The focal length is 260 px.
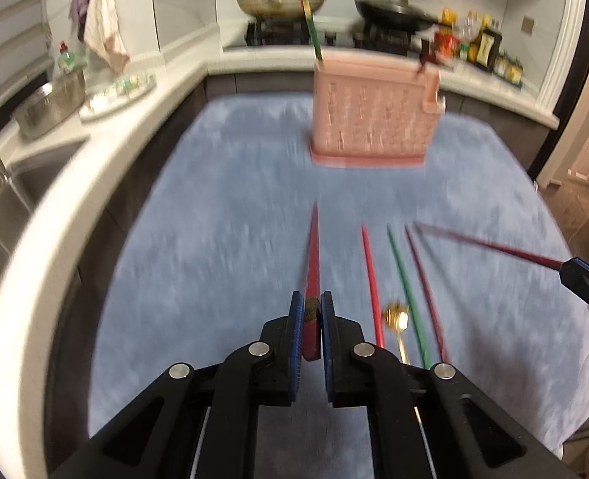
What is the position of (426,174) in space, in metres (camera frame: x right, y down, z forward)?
(0.202, -0.100, 0.357)

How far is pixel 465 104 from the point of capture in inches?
24.73

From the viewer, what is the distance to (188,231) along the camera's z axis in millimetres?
298

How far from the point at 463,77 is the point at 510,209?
0.570 meters

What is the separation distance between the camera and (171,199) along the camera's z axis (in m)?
0.329

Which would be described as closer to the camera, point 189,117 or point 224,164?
point 224,164

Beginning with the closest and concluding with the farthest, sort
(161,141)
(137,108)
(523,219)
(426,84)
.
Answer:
(426,84) → (523,219) → (137,108) → (161,141)

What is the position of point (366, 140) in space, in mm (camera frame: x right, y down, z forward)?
(98, -137, 331)

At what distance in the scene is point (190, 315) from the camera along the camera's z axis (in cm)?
23.9

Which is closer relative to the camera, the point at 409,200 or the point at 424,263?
the point at 424,263

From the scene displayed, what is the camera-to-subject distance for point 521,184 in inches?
14.05

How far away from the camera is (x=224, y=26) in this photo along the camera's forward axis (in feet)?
2.913

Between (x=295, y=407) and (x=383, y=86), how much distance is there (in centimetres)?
35.3

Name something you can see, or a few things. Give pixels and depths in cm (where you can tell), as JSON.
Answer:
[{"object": "blue mat", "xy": [226, 231], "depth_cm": 29.7}, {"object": "gold spoon", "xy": [397, 320], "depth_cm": 22.3}, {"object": "dark red chopstick", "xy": [312, 261]}, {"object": "maroon chopstick", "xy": [427, 295], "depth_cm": 24.7}]

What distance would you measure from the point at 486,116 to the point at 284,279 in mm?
898

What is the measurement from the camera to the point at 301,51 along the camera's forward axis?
592mm

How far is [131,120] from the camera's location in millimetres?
358

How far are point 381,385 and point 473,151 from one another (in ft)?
1.708
